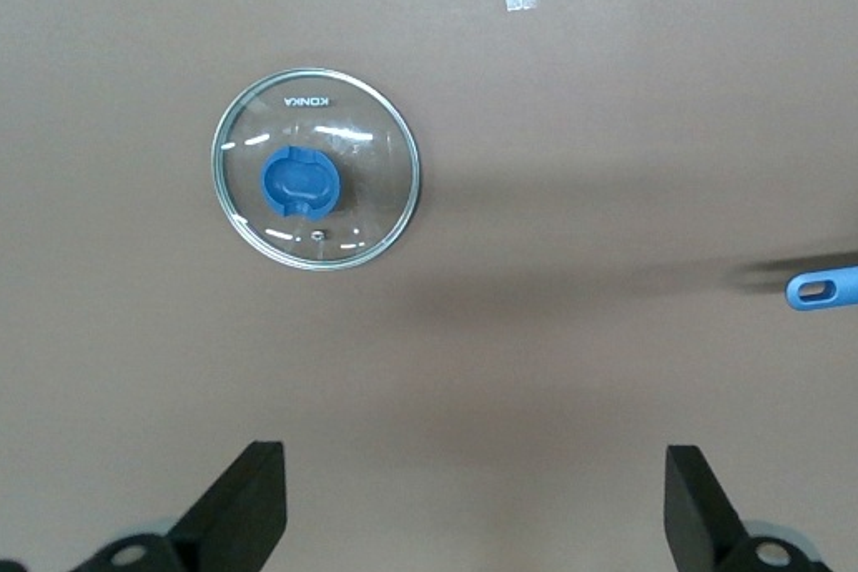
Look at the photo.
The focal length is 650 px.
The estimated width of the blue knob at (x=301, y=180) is 6.2 cm.
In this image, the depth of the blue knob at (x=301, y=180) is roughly 50.7 cm.
